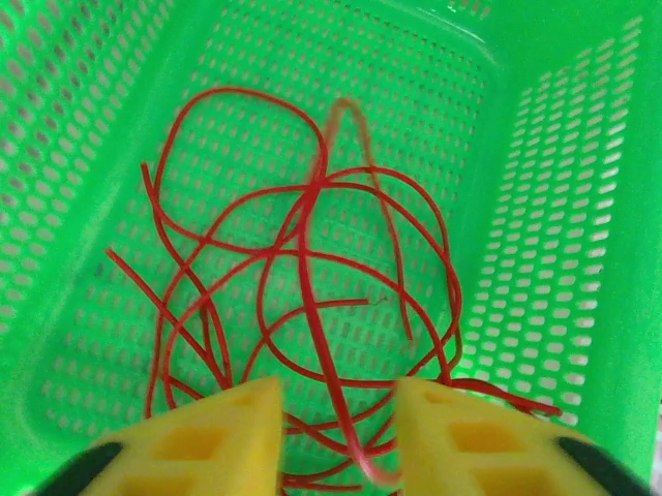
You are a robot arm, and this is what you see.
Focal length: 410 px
Q1. In the actual world, the green basket at x=538, y=206 is how far from the spot at pixel x=20, y=156? Give it in mm.
A1. 230

Q2. Work out how far the green basket at x=538, y=206 is from the camera's viewpoint. Give it in mm.
A2. 201

Q3. Checking: how far is the spot at pixel x=560, y=48 from my camera right now? Give it in mm.
A3. 224

Q4. What is the direct line distance between the spot at pixel x=560, y=48 and the spot at pixel x=295, y=140? Give it in mm.
A4. 156

Q5. Is the spot at pixel x=20, y=156 at less than 230 millimetres from the camera? Reply YES or NO.
A5. YES.

Q6. Work out how far the spot at pixel x=332, y=305 is from the camera's viewpoint. Give it in mm.
A6. 214

Q7. Camera-to-spot at pixel x=558, y=429 range? Give it in mm.
A7. 67

Q8. Checking: how far is the spot at pixel x=280, y=403 from my camera right now? Give it in mm.
A8. 89

